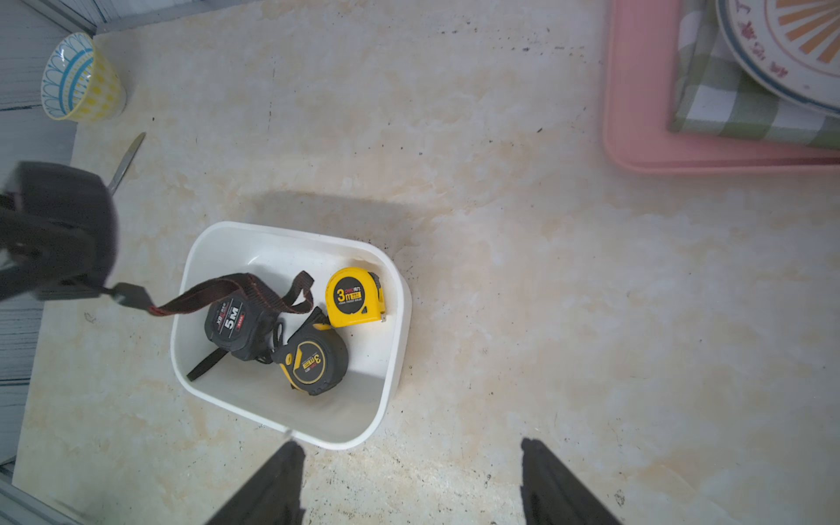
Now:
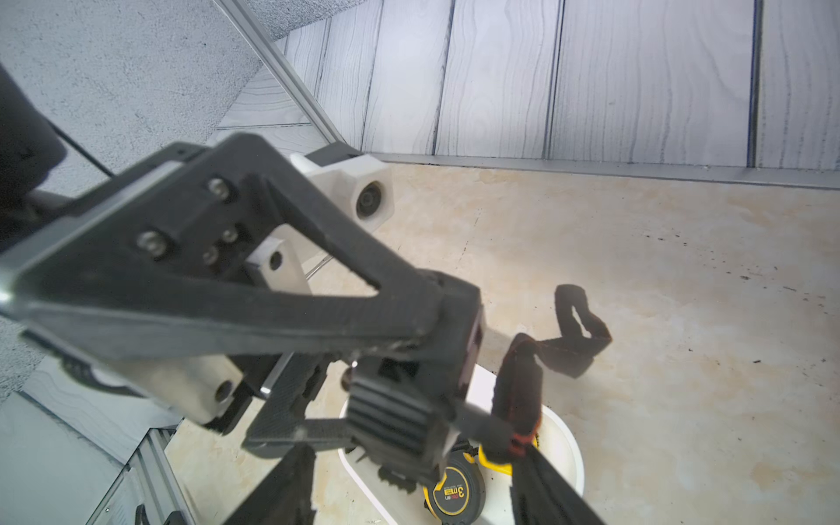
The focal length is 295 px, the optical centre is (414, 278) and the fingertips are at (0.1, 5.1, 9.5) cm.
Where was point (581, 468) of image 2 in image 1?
[400, 288]
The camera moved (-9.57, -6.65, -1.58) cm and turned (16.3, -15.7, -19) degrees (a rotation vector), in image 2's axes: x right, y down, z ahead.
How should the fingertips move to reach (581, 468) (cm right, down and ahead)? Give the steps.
Match in image 1: (400, 288)
Lens distortion: small
Without the rotation = (400, 288) rotated by (-16.3, 15.7, 19) degrees = (465, 384)
Parallax in x = 465 − 581 = -116 px
Pixels from centre = 465 − 414 = 51 px
Depth = (focal length × move right − pixels from centre × move ahead) ÷ parallax = (295 × (-9.57) − 51 × (-1.58)) ÷ (-116) = (-2823.15 − (-80.58)) ÷ (-116) = -2742.57 ÷ (-116) = 23.6 cm
Right of the camera ≈ 13.4 cm
Down from the camera ≈ 14.1 cm
Offset = (right, down, depth) − fingertips = (13.4, 14.1, 23.6) − (0.1, 5.1, 9.5) = (13.3, 9.0, 14.1) cm
Would the fingertips close on that exact spot? no
